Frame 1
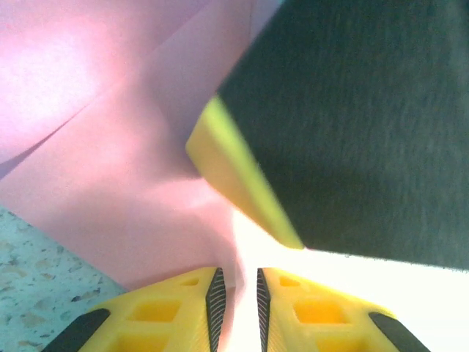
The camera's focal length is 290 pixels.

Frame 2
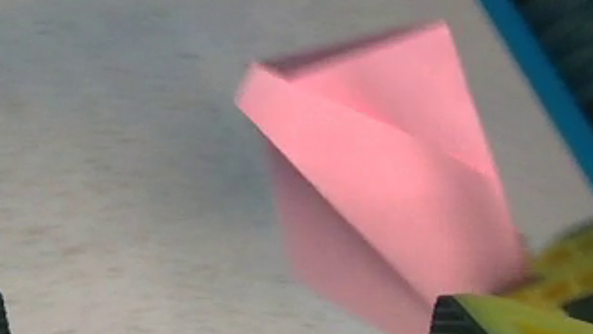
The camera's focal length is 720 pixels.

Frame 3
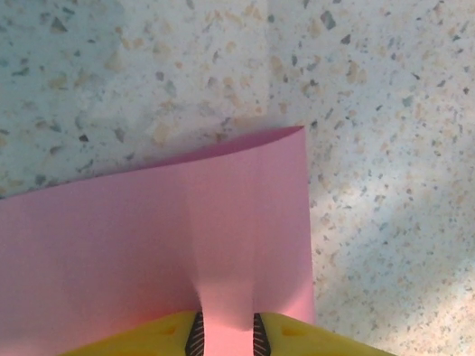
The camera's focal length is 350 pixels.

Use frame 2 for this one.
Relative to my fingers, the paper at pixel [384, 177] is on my right.
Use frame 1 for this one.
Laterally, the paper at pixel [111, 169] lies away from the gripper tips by 3.4 centimeters to the left.
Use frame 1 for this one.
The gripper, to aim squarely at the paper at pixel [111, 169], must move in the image up.
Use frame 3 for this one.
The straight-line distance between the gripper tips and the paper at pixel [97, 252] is 3.9 centimeters.
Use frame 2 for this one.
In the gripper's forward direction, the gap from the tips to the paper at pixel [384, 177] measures 14.1 centimeters.
